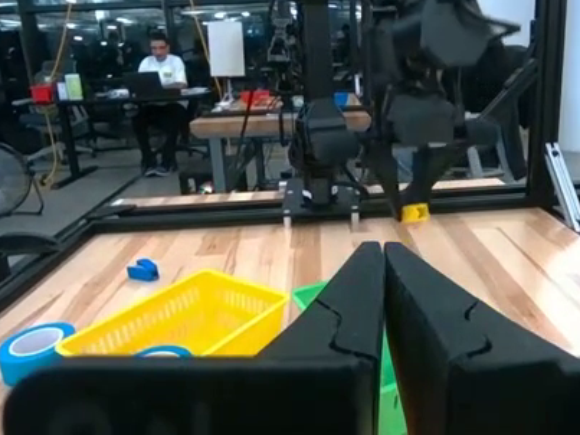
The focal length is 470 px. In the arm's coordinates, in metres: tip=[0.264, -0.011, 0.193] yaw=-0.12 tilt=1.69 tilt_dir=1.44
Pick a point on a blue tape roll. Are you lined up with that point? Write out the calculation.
Blue tape roll: at (26, 353)
Where the gripper would land if lowered straight down: below the picture
Offset right in the picture ≈ -0.290 m
Offset up in the picture ≈ 0.250 m
Picture right, in the arm's axes = (cos(yaw), sin(yaw)) = (cos(-0.12), sin(-0.12)) = (0.993, -0.120)
Picture up, in the arm's axes = (-sin(yaw), cos(yaw)) = (0.120, 0.993)
Move = offset right × picture right + offset up × picture up = -0.290 × (0.993, -0.120) + 0.250 × (0.120, 0.993) = (-0.258, 0.283) m
Goal = tip + move = (0.264, -0.011) + (-0.258, 0.283) = (0.006, 0.272) m
Distance to move = √((-0.258)² + 0.283²) = 0.383 m
Lined up (within 0.02 m)? 0.383 ≥ 0.02, so no
